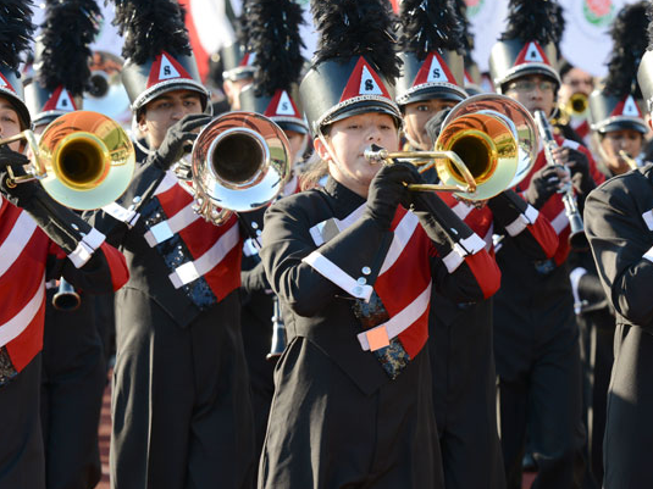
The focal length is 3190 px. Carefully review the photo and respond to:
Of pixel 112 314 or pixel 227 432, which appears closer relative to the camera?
pixel 227 432

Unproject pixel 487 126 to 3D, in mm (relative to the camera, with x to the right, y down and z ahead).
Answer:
(576, -423, 11405)

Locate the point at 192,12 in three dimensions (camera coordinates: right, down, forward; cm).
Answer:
(-93, -160, 2208)

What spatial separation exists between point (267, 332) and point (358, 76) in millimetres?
4718

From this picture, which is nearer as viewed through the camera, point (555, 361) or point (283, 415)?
point (283, 415)

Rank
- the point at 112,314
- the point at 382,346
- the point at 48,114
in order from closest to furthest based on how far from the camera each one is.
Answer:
the point at 382,346 → the point at 48,114 → the point at 112,314

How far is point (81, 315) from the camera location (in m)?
14.2

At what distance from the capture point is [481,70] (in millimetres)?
22496

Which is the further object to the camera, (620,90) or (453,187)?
(620,90)

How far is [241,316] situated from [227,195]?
285cm

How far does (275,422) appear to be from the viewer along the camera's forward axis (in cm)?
1010

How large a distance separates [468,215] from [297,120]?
3880mm

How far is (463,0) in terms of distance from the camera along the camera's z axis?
738 inches

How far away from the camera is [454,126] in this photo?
1126 cm

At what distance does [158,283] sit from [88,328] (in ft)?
4.86

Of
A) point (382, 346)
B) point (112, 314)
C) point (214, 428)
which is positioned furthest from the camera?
point (112, 314)

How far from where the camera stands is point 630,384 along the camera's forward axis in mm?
10408

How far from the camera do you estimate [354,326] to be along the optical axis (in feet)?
32.9

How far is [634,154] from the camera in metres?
18.4

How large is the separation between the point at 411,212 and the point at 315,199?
331 millimetres

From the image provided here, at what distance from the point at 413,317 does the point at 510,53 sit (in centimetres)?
586

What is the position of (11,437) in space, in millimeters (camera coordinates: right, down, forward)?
(-1001, 613, 10177)

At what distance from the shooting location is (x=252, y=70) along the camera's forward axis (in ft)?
60.6
